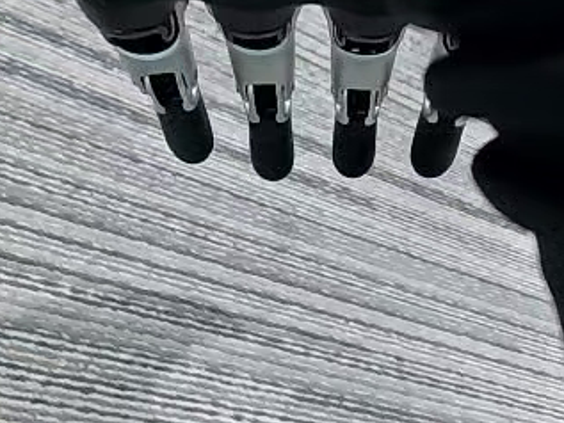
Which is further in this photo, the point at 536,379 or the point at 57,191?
the point at 536,379

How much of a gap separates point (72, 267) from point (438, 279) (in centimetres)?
28.7

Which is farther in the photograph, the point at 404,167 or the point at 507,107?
the point at 404,167

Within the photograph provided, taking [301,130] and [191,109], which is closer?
[191,109]

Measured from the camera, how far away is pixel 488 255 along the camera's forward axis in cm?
50.4

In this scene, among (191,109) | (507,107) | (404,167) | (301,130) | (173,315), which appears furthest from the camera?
(404,167)

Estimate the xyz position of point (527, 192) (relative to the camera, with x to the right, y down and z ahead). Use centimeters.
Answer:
(2.8, -0.2, 6.4)

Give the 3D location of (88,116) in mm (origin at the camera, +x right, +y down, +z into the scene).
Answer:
(-126, -60, 380)

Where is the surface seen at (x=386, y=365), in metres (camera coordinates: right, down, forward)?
(0.075, 0.110, 0.385)

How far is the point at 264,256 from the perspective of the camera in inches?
15.21

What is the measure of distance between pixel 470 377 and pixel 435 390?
0.041 m

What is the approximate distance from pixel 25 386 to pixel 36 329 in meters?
0.030

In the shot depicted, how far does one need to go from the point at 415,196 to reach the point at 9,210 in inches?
12.84

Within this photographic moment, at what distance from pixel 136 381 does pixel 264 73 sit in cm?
20.4

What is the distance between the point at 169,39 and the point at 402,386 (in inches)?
12.51

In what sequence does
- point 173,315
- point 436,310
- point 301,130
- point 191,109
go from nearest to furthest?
point 191,109, point 173,315, point 436,310, point 301,130

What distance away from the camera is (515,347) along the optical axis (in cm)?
45.5

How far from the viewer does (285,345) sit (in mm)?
355

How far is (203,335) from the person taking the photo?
33.2 centimetres

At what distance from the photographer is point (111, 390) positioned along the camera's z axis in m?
0.290

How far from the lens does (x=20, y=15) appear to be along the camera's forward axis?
1.310 feet

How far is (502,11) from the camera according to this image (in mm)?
58

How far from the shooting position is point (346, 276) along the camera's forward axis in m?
0.411
